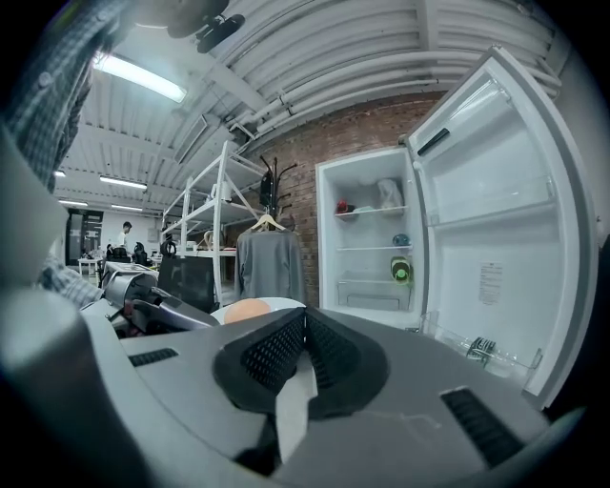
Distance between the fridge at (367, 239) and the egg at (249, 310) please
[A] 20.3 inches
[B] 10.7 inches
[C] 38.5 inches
C
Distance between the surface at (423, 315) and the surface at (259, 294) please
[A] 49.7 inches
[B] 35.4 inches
B
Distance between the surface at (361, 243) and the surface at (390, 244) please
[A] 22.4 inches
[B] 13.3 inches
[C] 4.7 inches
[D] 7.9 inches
D
